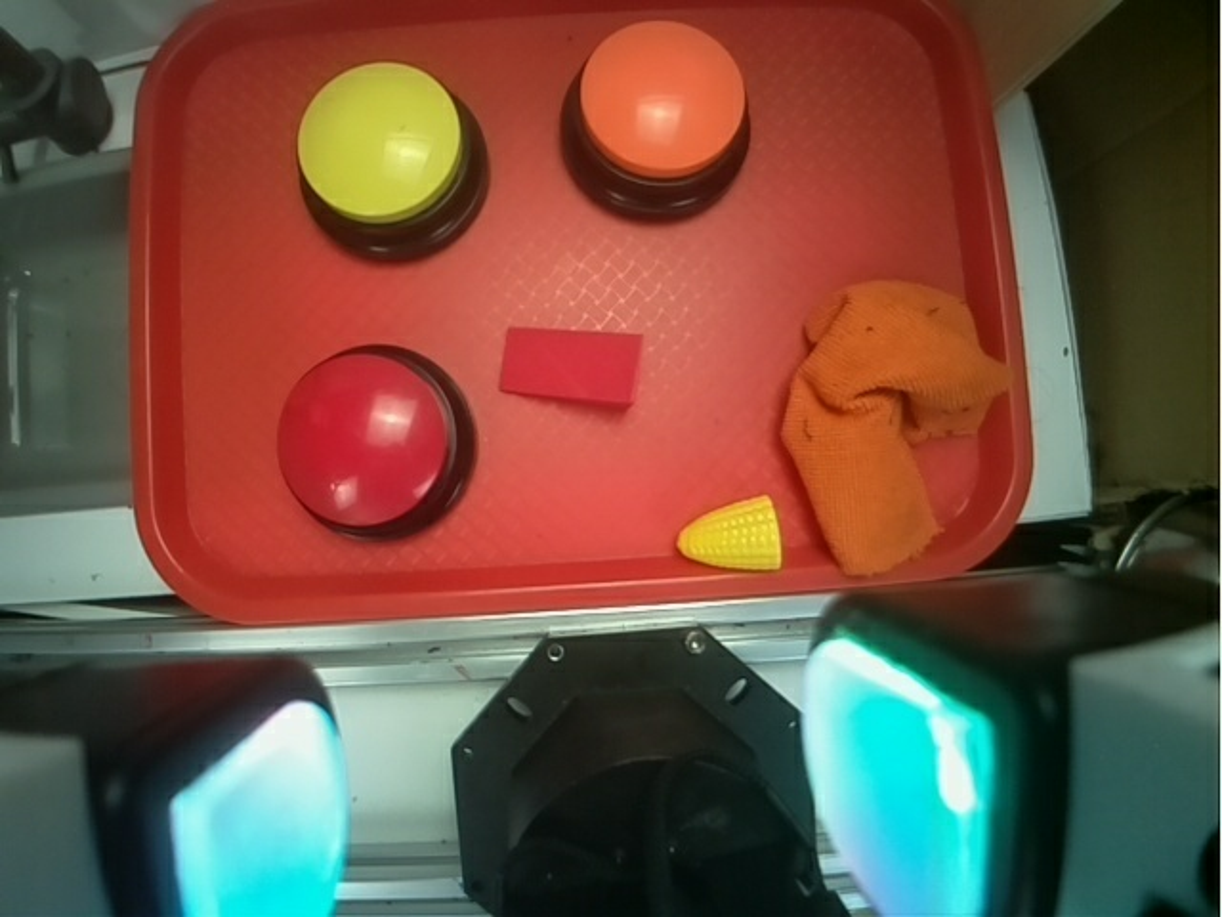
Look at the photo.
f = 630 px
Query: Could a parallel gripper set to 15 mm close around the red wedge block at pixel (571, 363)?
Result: no
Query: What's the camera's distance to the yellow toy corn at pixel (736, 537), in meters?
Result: I'd estimate 0.277 m.
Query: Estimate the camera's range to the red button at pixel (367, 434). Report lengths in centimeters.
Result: The depth is 25.9 cm.
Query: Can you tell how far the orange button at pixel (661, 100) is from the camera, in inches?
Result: Estimated at 10.3 in.
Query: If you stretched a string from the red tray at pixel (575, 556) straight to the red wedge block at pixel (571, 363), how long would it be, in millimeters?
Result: Straight line: 88 mm.
